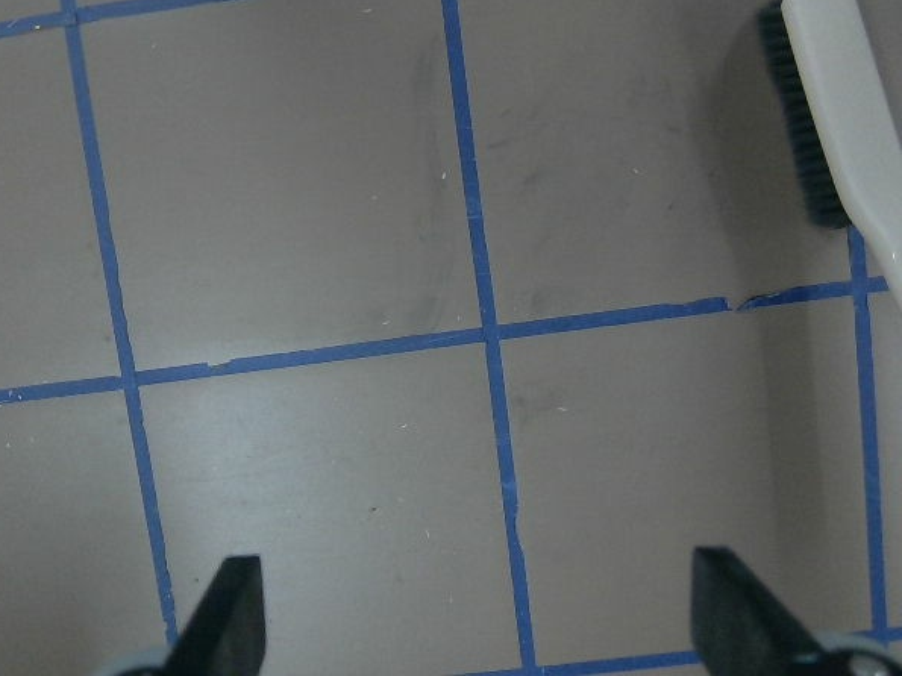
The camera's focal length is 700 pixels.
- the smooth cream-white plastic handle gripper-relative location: Right: 20.9 cm, up: 19.8 cm, forward: 25.2 cm
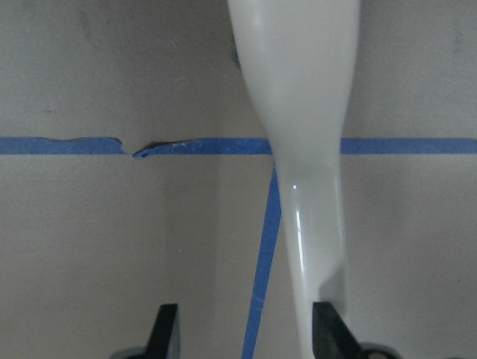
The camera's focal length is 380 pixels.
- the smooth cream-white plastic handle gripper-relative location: Right: 1.2 cm, up: 10.8 cm, back: 3.5 cm
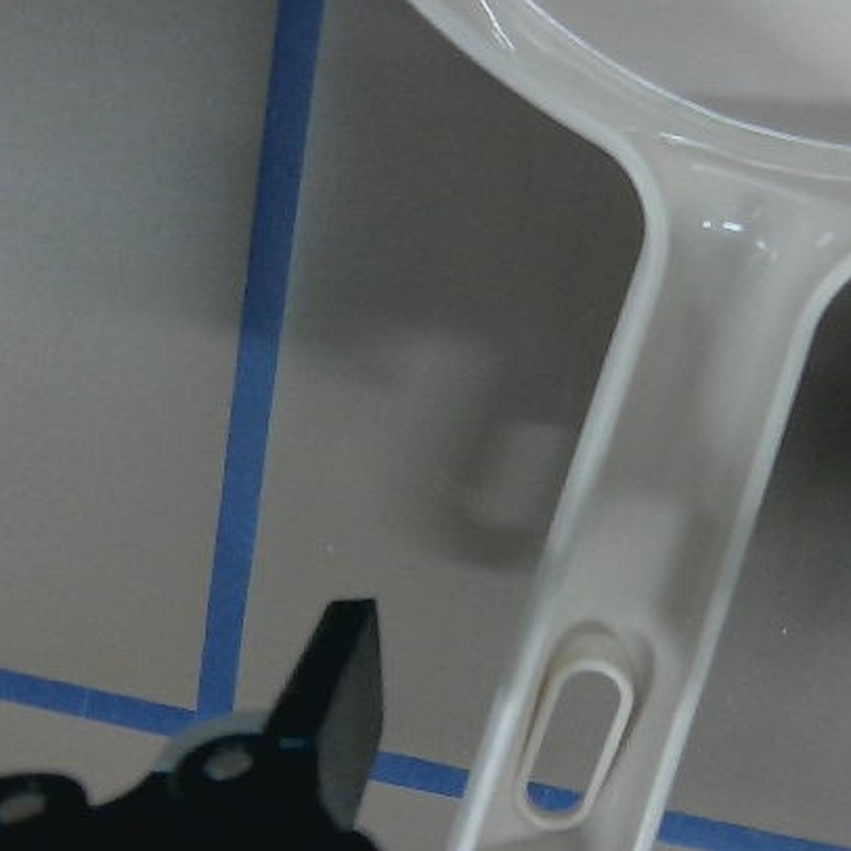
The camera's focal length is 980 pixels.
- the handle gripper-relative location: Right: 1.9 cm, up: 5.5 cm, forward: 2.8 cm
